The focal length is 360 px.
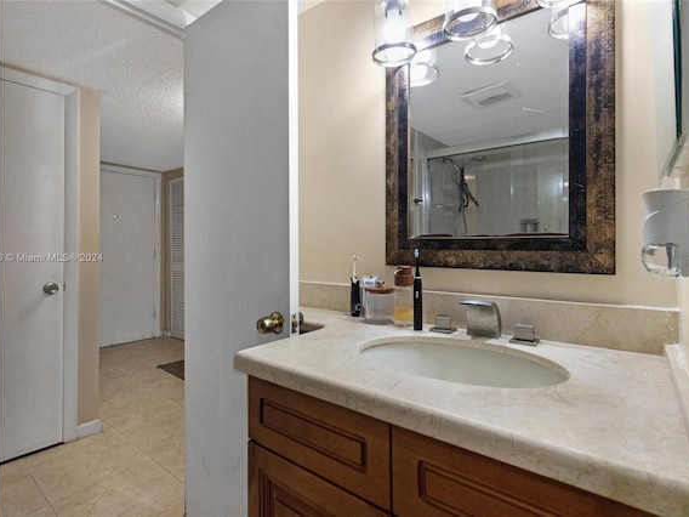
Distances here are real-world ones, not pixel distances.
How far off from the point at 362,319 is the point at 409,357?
0.92 ft

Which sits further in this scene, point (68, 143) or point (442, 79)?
point (68, 143)

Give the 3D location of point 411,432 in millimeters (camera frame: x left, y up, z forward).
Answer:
(-111, -288, 598)

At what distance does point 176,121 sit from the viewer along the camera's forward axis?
3.00m

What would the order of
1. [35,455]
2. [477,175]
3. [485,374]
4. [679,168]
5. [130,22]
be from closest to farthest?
[679,168]
[485,374]
[477,175]
[130,22]
[35,455]

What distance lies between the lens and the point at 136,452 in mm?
2070

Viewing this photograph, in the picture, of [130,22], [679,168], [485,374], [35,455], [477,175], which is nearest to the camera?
[679,168]

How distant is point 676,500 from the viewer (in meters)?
0.39

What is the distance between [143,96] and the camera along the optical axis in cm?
249

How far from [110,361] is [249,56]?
377 cm

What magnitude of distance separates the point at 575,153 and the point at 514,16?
1.59 ft

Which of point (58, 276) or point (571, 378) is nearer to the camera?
point (571, 378)

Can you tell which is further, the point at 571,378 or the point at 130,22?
the point at 130,22

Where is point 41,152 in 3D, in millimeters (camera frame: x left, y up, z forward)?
(1761, 617, 2047)

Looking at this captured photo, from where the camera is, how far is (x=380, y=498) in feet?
2.07

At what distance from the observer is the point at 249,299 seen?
3.77 feet

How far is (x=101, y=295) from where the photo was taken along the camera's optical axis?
417 centimetres

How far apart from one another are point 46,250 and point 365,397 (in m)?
2.32

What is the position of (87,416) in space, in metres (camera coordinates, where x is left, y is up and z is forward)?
(1.64, -1.01, 2.25)

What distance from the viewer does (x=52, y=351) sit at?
212cm

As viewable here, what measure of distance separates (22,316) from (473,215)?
2443mm

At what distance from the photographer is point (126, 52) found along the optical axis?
1953 millimetres

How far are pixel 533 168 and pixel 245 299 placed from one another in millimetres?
980
